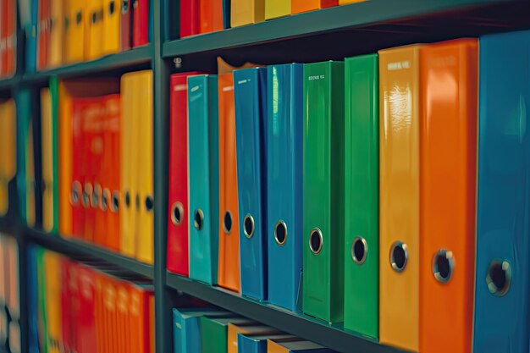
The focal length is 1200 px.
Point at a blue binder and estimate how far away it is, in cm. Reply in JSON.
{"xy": [284, 184], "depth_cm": 152.2}
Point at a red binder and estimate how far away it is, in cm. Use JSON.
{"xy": [178, 178], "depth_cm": 179.6}
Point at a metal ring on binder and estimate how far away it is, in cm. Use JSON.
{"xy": [499, 277], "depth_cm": 123.4}
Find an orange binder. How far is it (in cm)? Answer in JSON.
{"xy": [400, 197], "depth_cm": 132.9}
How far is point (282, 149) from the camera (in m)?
1.523
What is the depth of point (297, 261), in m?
1.512
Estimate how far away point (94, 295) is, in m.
2.177
